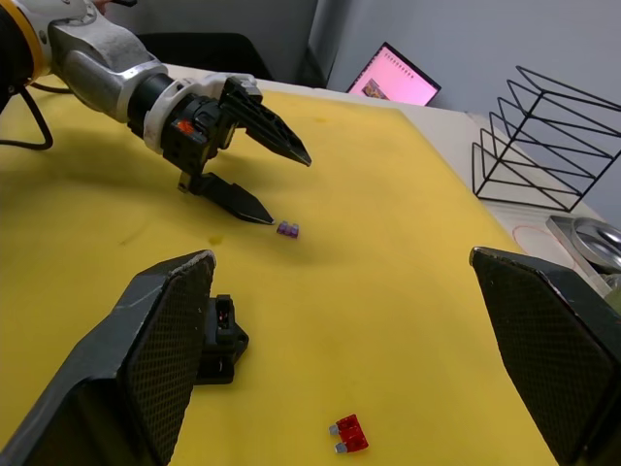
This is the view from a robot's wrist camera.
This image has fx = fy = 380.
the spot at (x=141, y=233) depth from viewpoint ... 11.3 in
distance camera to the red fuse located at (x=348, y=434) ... 8.4 in
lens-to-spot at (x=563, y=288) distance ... 2.8 in
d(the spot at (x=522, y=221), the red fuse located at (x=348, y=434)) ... 16.4 in
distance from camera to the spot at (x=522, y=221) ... 20.1 in
